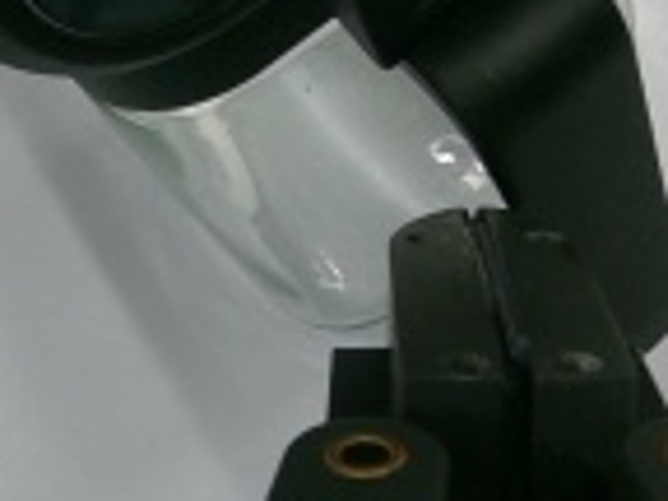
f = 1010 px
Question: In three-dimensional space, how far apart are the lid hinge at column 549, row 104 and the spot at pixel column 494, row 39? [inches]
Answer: 0.3

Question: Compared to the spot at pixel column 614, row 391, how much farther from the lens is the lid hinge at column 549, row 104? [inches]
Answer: 0.9

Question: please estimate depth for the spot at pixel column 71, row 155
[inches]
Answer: 8.1

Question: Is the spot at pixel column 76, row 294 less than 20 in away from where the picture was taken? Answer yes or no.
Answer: yes

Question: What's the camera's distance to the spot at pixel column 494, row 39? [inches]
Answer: 3.6

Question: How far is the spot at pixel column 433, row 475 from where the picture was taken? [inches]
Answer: 2.7

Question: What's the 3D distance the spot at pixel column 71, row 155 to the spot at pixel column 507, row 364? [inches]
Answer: 5.8

